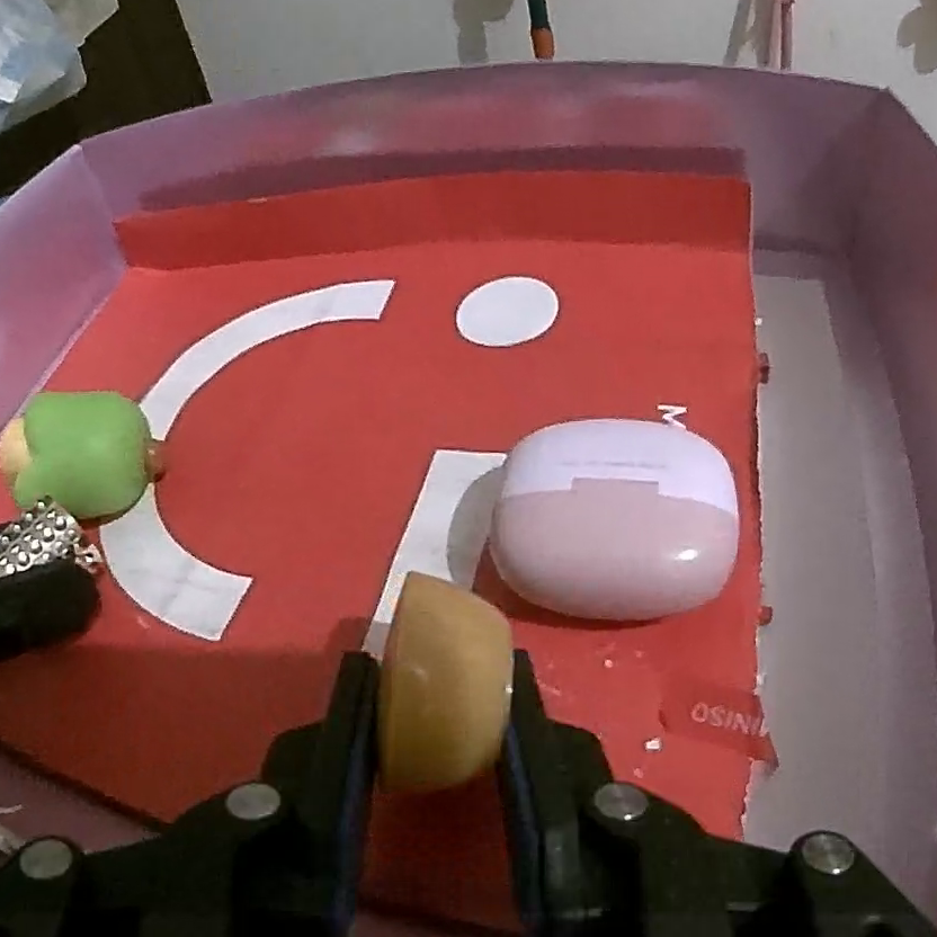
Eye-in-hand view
Would shifting the tan wooden dome a little to the right in the picture bring it closer to the green toy there?
A) yes B) no
B) no
If I push the green toy from its left side, will it move away from the centre or toward the centre of the photo?
A) toward the centre B) away from the centre
A) toward the centre
First claim: the green toy is closer to the camera than the tan wooden dome. Second claim: the tan wooden dome is closer to the camera than the green toy. Which should be accepted, the first claim or the second claim?
A) the second claim B) the first claim
A) the second claim
Compared with the left side of the image, does the right side show more or less of the pink earbud case at pixel (616, 521)?
A) more B) less
A) more
When handing tools across in bottom-to-top image order, which of the green toy or the tan wooden dome passes over first?
A) the tan wooden dome B) the green toy
A) the tan wooden dome
